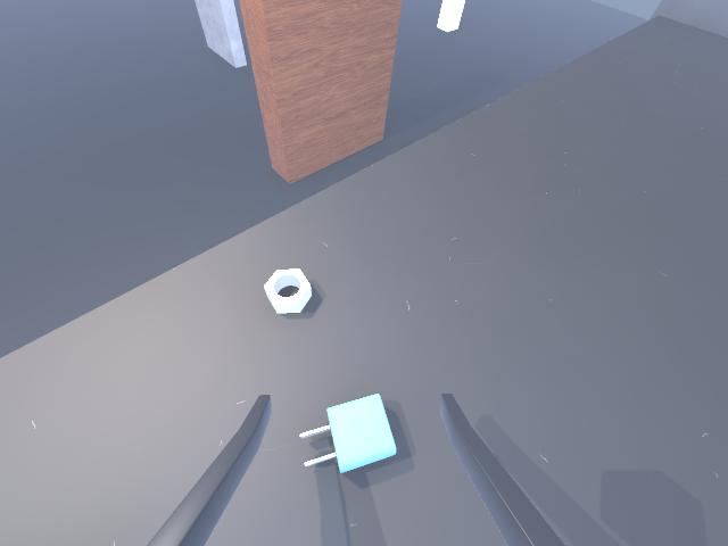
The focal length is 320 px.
Q: The surface at 670,165 and the surface at 295,246: which of them is farther from the lens? Reply in plain English.
A: Checking the surface at 670,165 against the surface at 295,246, the farther from the camera turns out to be the surface at 670,165.
Q: Checking: how far is the nut at pixel 286,281 from my camera right now? Use cm. Reply in plain English.
A: From the lens, the nut at pixel 286,281 is about 21.4 cm away.
Q: What depth would a depth sensor at the camera report for the charger at pixel 357,433? Use cm. Reply in plain English.
A: From the viewpoint of this photo, the charger at pixel 357,433 is 15.4 cm away.
Q: What's the spatial distance between the charger at pixel 357,433 and the surface at 536,371? Use cm. Reply in plain English.
A: The vector from the charger at pixel 357,433 to the surface at 536,371 has a length of 12.1 cm.
Q: Estimate the distance that separates the surface at 79,214 and the nut at pixel 286,281. Use cm. Reply in plain English.
A: The surface at 79,214 and the nut at pixel 286,281 are 136.8 cm apart.
Q: Order the surface at 79,214 and the surface at 191,308 by distance to the camera: which is closest? Reply in plain English.
A: Checking the surface at 79,214 against the surface at 191,308, the one with less depth is the surface at 191,308.
Q: Along the camera's viewing axis, how much farther is the surface at 60,88 than the surface at 719,446? Use cm. Reply in plain English.
A: Depth-wise, the surface at 60,88 exceeds the surface at 719,446 by 140.3 cm.
